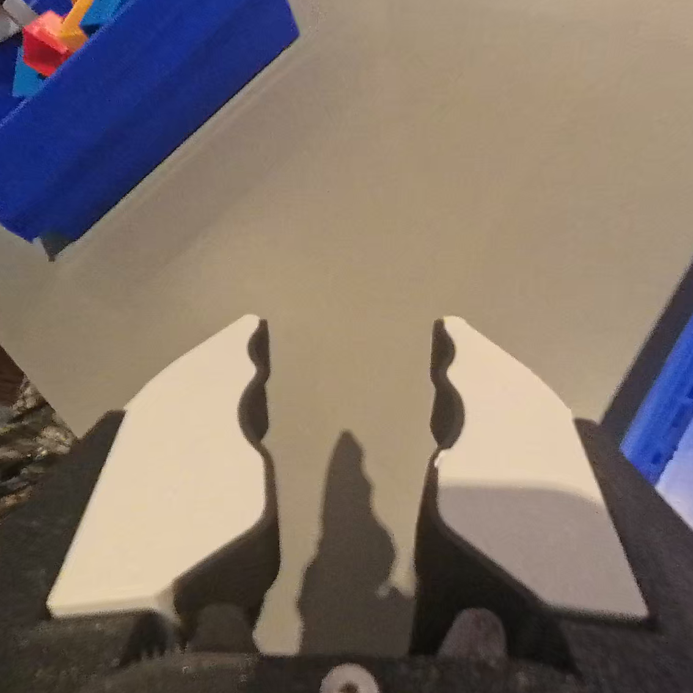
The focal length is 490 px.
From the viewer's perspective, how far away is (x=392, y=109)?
35.0 centimetres

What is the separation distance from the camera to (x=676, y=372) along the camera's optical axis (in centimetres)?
13.1

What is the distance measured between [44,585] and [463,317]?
236mm

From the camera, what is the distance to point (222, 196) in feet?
1.253

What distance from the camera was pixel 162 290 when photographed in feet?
1.203

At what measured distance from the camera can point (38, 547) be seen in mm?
67

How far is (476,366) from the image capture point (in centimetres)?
10.6

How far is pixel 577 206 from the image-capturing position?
0.885 ft

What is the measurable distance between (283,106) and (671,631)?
1.367ft

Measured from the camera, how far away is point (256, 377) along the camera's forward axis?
102mm

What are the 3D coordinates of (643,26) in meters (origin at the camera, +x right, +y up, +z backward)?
(0.179, 0.192, -0.299)

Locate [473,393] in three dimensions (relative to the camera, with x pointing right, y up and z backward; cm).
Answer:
(2.5, -0.9, -9.7)

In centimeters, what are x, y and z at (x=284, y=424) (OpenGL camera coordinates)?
(-3.6, -4.5, -28.5)

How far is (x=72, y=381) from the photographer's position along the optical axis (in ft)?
1.198
